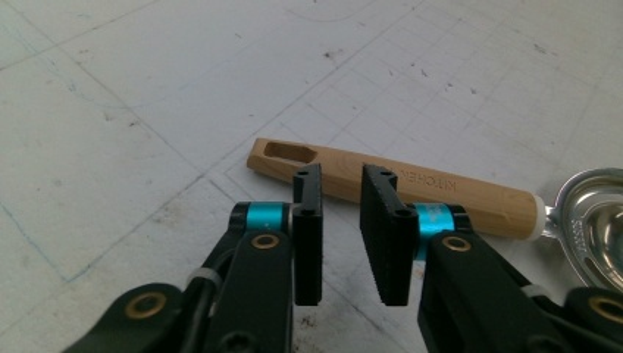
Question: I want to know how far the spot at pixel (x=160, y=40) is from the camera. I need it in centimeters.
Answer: 18.8 centimeters or so.

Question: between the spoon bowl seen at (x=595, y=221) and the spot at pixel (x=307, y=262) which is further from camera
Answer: Probably the spoon bowl seen at (x=595, y=221).

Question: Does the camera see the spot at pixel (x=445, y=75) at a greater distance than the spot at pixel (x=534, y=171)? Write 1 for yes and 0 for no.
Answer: 1

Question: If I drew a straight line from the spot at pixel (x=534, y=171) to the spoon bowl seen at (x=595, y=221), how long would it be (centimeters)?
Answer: Roughly 3.4 centimeters.

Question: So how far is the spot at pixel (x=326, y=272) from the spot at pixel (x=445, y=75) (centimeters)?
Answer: approx 14.1 centimeters

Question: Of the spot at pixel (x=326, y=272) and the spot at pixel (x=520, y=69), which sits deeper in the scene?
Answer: The spot at pixel (x=520, y=69) is the farther one.

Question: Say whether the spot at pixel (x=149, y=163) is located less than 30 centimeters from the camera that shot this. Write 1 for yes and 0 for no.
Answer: 1

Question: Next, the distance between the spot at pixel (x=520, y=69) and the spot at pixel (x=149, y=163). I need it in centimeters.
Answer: Best guess: 22.3 centimeters.

